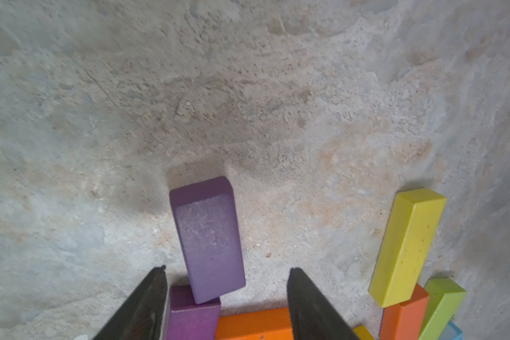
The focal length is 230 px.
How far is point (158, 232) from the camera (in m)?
0.116
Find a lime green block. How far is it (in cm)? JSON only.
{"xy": [446, 293], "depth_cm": 19.4}
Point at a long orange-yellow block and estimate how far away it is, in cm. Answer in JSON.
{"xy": [417, 210], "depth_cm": 14.7}
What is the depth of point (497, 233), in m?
0.212
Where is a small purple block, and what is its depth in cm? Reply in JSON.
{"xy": [193, 319], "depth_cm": 12.2}
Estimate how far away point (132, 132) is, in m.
0.097
